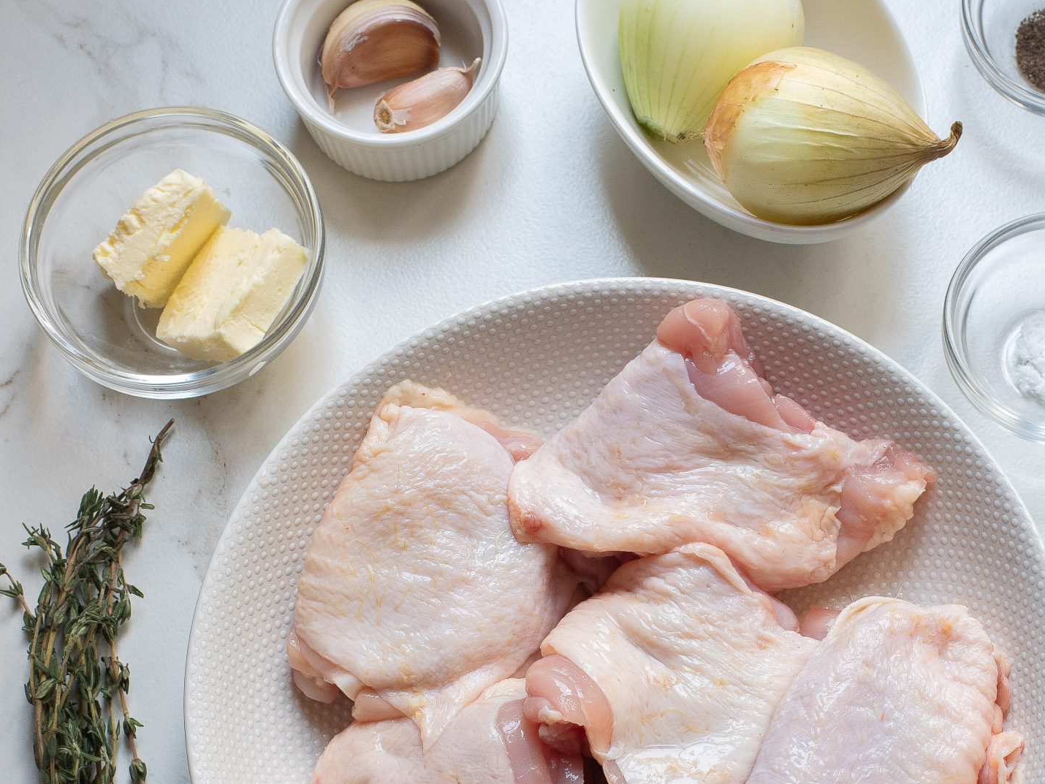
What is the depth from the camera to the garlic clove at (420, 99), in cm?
78.6
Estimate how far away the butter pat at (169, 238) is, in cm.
77.5
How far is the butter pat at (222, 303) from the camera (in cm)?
77.6
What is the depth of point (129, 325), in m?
0.80
